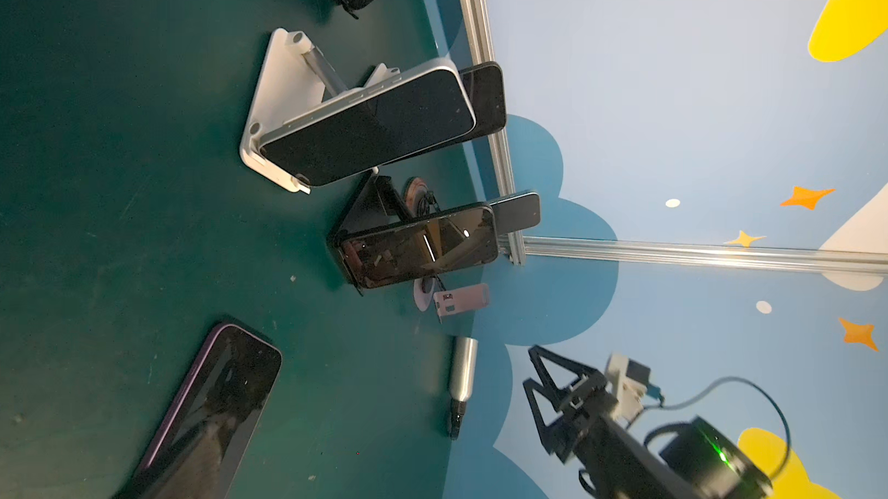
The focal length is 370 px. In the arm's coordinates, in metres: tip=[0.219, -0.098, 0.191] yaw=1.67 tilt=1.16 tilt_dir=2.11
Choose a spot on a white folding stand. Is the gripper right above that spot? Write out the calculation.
White folding stand: pixel (289, 89)
Going straight down, the gripper lands at: (48, 331)
Gap right in the picture ~ 0.149 m
Gap up in the picture ~ 0.136 m
Picture right, in the arm's axes = (cos(yaw), sin(yaw)) = (cos(1.67), sin(1.67)) = (-0.099, 0.995)
Picture up, in the arm's axes = (-sin(yaw), cos(yaw)) = (-0.995, -0.099)
Move = gap right * picture right + gap up * picture up = 0.149 * (-0.099, 0.995) + 0.136 * (-0.995, -0.099) = (-0.150, 0.135) m
Goal = tip + move = (0.219, -0.098) + (-0.150, 0.135) = (0.069, 0.037) m
Length of the move = sqrt((-0.150)**2 + 0.135**2) = 0.202 m
Lined up (within 0.02 m)? 0.202 >= 0.02, so no
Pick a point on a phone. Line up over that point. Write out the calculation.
Phone: pixel (442, 242)
Going straight down, the gripper lands at: (48, 331)
Gap right in the picture ~ 0.241 m
Gap up in the picture ~ 0.017 m
Picture right, in the arm's axes = (cos(yaw), sin(yaw)) = (cos(1.67), sin(1.67)) = (-0.099, 0.995)
Picture up, in the arm's axes = (-sin(yaw), cos(yaw)) = (-0.995, -0.099)
Move = gap right * picture right + gap up * picture up = 0.241 * (-0.099, 0.995) + 0.017 * (-0.995, -0.099) = (-0.041, 0.238) m
Goal = tip + move = (0.219, -0.098) + (-0.041, 0.238) = (0.178, 0.140) m
Length of the move = sqrt((-0.041)**2 + 0.238**2) = 0.242 m
Lined up before the move (within 0.02 m)? 0.242 >= 0.02, so no
